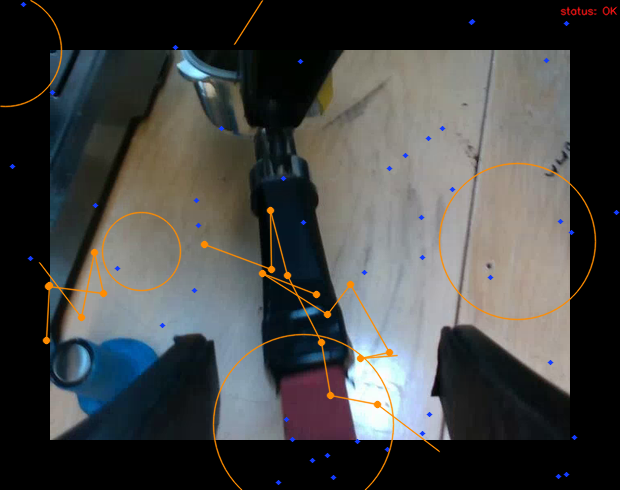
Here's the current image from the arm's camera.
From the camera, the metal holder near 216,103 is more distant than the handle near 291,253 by 35 millimetres.
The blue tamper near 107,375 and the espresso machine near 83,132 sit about 153 millimetres from each other.
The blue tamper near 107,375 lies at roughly 253 millimetres from the camera.
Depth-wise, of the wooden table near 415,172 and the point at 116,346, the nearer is the point at 116,346.
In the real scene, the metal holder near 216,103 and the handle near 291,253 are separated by 77 millimetres, point to point.
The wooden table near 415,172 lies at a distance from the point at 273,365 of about 245 millimetres.
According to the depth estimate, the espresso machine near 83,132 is 308 millimetres from the camera.
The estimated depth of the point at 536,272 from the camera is 326 millimetres.
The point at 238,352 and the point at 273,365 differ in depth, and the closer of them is the point at 273,365.
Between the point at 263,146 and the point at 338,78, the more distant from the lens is the point at 338,78.
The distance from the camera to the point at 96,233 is 338 millimetres.
